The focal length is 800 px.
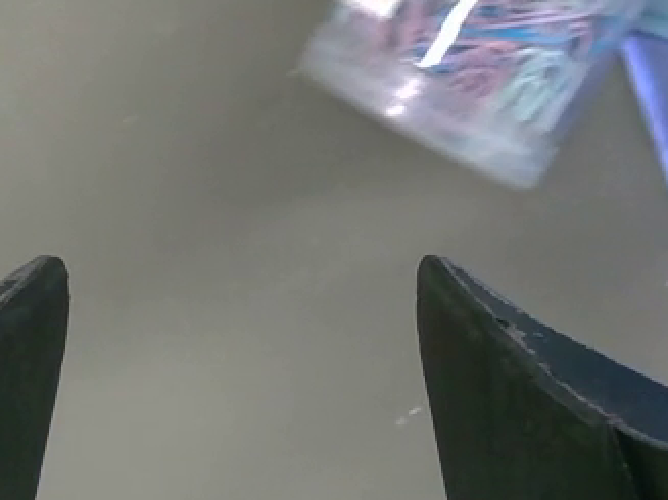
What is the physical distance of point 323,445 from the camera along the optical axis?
0.246 meters

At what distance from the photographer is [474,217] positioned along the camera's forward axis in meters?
0.224

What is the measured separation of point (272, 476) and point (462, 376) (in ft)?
0.458

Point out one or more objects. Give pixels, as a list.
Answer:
- clear clip box (476, 41)

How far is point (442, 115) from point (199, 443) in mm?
133

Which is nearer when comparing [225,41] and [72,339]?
[225,41]

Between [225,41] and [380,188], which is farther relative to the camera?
[380,188]

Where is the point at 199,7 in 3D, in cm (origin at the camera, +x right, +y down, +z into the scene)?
(-3.3, -6.0, 19.2)

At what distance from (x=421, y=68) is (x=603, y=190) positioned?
92 mm

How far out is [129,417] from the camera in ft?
0.767

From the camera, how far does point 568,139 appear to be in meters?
0.218

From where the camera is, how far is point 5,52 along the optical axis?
0.189 metres

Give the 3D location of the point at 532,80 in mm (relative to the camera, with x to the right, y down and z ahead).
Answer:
(39, -33, 158)

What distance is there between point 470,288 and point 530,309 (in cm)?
11.3

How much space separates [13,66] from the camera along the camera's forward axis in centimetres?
19.1

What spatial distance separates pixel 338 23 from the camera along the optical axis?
16.5 centimetres

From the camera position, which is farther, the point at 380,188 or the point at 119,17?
the point at 380,188

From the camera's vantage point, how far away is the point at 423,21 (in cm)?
15.4
